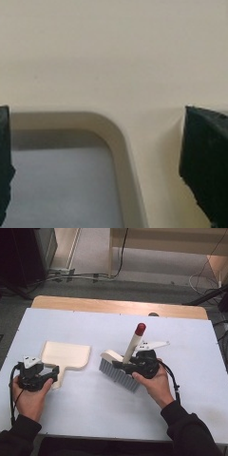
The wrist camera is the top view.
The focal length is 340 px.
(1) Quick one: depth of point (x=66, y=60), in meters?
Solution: 0.170 meters, roughly.
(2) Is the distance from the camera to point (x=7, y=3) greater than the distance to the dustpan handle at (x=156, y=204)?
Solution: yep
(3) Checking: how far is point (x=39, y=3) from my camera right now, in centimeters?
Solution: Somewhere near 18.9 centimeters.
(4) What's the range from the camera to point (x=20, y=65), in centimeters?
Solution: Its depth is about 16.1 centimeters.
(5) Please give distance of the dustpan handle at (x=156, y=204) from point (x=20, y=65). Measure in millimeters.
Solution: 90 millimeters
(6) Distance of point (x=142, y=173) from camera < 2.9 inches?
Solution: nope
